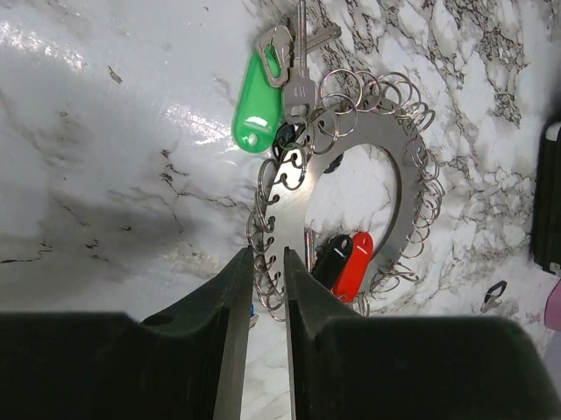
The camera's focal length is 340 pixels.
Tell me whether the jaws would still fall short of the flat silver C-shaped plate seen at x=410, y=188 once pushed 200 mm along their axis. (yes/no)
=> no
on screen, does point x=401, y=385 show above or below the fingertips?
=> below
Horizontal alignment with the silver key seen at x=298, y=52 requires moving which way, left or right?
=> right
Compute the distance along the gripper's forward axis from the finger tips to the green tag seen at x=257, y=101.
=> 58 mm
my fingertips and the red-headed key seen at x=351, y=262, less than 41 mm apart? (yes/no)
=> no
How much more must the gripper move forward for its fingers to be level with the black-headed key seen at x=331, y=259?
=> 31 mm
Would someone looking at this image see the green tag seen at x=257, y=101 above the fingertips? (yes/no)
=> yes
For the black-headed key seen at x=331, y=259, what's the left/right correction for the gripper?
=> 36 mm right
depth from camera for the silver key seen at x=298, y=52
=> 158 mm
